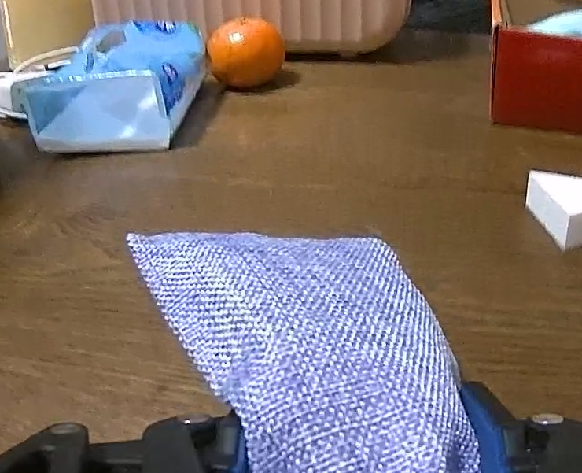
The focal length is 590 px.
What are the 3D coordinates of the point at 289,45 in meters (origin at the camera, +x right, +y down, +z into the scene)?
(-0.004, -0.170, 0.507)

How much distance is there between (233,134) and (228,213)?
102 millimetres

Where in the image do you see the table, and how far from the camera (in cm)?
(337, 149), 36.1 cm

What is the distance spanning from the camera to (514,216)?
285 mm

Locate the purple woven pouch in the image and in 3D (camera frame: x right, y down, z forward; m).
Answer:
(312, 354), at (0.005, 0.027, 0.134)

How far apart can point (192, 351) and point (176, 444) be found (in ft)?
0.155

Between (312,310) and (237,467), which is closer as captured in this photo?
(237,467)

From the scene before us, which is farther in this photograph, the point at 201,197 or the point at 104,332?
the point at 201,197

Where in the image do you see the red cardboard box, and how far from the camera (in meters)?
(566, 82), 0.343 meters

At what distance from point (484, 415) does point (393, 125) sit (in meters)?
0.294

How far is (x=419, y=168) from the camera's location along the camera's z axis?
33.3 centimetres

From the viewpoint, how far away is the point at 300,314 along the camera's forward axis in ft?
0.473

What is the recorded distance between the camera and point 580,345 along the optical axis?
20.7 cm

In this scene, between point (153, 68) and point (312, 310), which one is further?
point (153, 68)

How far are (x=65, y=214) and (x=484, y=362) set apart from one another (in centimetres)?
24.0

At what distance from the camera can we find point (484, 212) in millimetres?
289

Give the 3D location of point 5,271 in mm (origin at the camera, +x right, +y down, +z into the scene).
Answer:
(-149, 17, 282)

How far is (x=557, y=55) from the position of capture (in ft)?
1.099

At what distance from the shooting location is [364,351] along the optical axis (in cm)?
13.5

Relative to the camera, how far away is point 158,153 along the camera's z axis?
1.235 feet
